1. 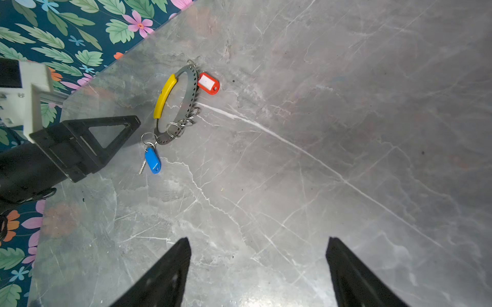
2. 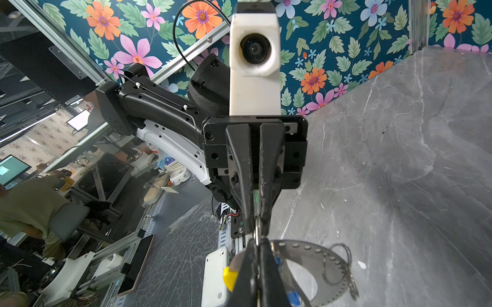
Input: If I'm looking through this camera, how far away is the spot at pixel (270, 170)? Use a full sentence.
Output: The range from the camera to the spot at pixel (270, 170) is 12.2 centimetres.
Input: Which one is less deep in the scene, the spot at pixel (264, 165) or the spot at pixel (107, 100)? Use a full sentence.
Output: Of the two, the spot at pixel (264, 165) and the spot at pixel (107, 100), the one nearest the camera is the spot at pixel (264, 165).
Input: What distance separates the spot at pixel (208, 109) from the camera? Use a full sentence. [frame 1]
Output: The camera's distance to the spot at pixel (208, 109) comes out to 25.8 centimetres.
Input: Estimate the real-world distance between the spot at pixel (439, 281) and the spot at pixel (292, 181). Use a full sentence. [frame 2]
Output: Between the spot at pixel (439, 281) and the spot at pixel (292, 181), the distance is 27.4 centimetres.
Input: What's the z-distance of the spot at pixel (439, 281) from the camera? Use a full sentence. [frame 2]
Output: The depth of the spot at pixel (439, 281) is 24.4 centimetres.
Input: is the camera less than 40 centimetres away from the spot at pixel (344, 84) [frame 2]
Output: no
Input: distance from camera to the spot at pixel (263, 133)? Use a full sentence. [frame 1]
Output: The spot at pixel (263, 133) has a depth from the camera of 20.9 centimetres.
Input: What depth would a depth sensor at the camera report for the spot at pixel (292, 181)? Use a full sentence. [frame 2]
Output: Measured from the camera, the spot at pixel (292, 181) is 17.9 centimetres away.
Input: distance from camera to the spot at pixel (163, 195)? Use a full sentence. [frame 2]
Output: The spot at pixel (163, 195) lies at roughly 82.5 centimetres from the camera.
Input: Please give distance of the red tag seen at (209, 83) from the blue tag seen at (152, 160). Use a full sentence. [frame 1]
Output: The distance of the red tag seen at (209, 83) from the blue tag seen at (152, 160) is about 15.5 centimetres.
